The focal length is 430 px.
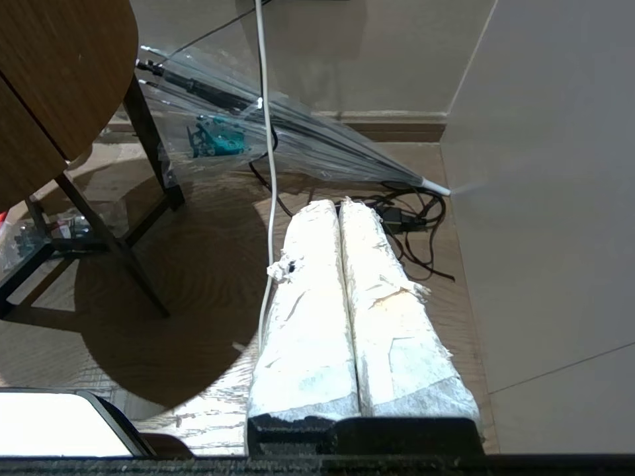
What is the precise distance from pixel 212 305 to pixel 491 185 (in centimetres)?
49.9

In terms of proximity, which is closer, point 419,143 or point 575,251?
point 575,251

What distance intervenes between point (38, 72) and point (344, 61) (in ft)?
1.789

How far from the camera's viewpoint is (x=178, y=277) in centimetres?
75.1

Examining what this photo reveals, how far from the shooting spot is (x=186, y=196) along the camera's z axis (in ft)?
2.700

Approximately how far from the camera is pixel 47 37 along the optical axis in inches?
10.60

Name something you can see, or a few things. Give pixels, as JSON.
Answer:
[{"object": "folded transparent umbrella", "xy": [285, 132]}]

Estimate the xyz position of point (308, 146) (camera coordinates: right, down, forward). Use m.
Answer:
(-0.017, -0.170, 0.783)

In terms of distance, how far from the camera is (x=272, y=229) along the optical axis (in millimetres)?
809

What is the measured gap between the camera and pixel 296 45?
69.8 cm

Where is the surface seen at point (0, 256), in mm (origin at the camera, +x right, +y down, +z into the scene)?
(-584, 34, 747)

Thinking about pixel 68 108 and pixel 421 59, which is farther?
pixel 421 59

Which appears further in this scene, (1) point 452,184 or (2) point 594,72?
(1) point 452,184

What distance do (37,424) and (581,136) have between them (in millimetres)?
630

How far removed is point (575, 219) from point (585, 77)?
5.79 inches

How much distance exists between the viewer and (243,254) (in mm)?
777

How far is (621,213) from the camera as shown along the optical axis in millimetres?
399

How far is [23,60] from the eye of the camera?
0.260 meters
